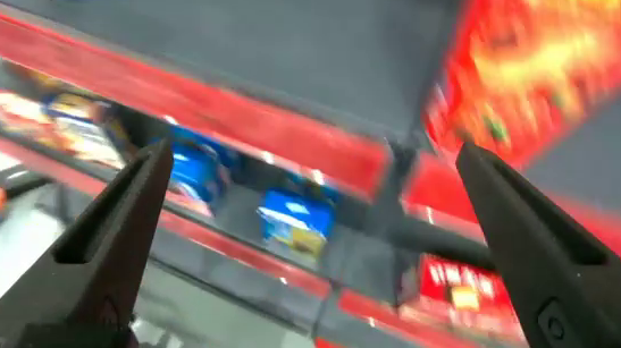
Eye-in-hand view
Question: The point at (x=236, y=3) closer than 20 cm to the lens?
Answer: no

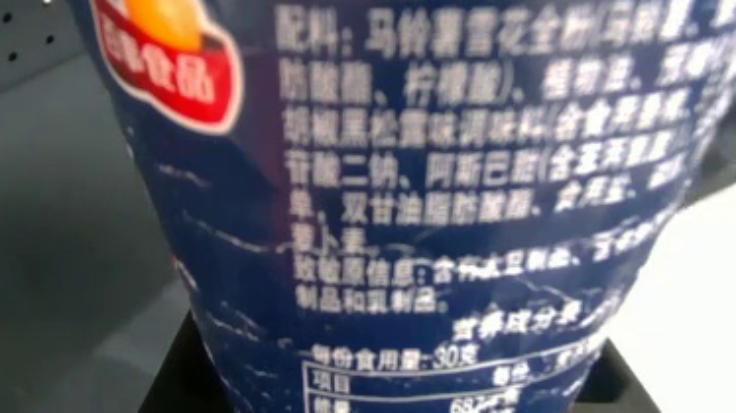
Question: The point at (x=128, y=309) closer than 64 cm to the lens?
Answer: yes

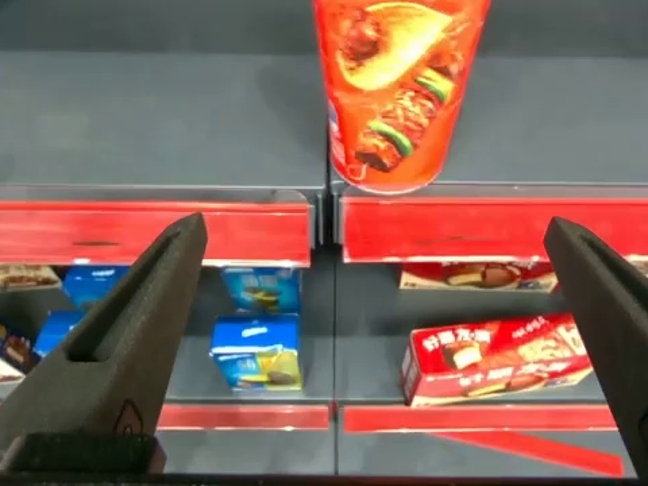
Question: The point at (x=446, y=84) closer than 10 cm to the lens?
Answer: no

